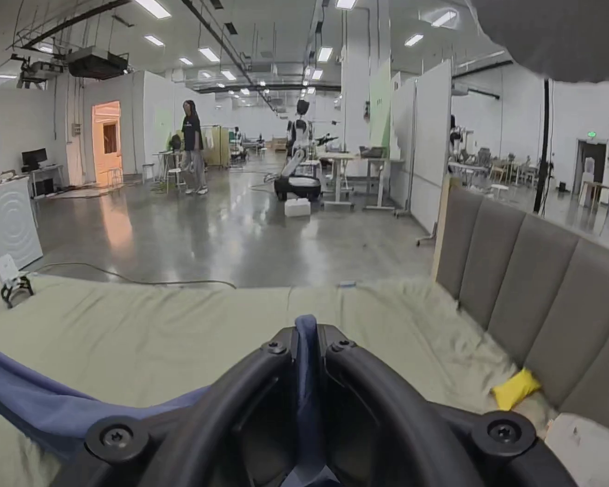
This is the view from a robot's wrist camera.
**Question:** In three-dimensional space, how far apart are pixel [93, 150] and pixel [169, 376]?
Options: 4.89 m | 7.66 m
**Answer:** 7.66 m

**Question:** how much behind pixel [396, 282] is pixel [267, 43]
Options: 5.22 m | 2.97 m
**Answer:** 5.22 m

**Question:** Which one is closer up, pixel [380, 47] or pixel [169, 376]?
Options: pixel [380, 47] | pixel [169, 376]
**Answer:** pixel [169, 376]

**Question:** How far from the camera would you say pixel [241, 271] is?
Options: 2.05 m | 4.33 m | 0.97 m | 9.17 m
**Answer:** 2.05 m

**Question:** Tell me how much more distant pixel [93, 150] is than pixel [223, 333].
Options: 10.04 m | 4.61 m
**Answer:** 4.61 m

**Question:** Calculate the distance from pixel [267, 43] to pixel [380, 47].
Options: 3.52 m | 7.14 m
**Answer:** 3.52 m

